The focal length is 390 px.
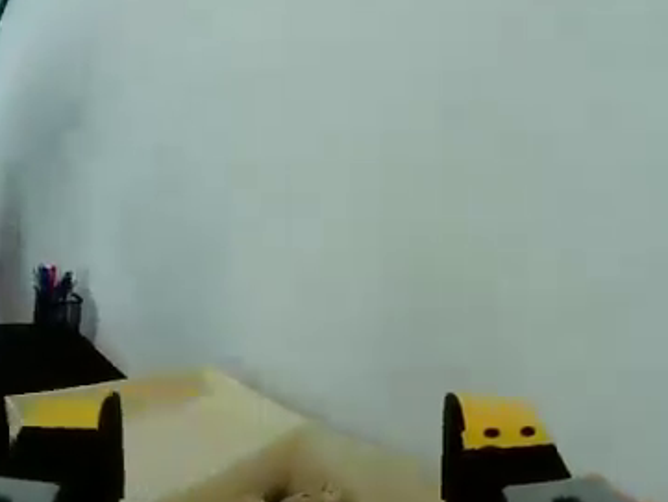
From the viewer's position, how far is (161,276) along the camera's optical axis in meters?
0.511

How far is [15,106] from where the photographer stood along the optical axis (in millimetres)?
904

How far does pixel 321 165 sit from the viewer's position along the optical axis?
40.9cm

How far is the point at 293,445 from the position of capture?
305 mm

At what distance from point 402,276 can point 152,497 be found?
27.9 centimetres

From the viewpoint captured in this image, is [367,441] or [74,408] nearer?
[74,408]

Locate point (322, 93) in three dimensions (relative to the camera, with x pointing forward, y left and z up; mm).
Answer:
(411, 10, 175)

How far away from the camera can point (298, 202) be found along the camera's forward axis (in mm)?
418

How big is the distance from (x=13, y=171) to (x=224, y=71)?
0.869m

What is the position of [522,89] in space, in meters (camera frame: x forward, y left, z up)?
(0.318, -0.183, 0.146)

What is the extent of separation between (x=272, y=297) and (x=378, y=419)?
175mm

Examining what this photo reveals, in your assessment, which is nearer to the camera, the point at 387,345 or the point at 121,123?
the point at 387,345

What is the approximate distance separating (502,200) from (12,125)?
1.361 m

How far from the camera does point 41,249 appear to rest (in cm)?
71.0

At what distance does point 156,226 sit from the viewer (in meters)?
0.521

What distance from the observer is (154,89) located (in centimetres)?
54.5

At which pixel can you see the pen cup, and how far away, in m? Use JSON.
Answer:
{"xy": [56, 308], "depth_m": 0.531}

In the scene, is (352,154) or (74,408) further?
(352,154)
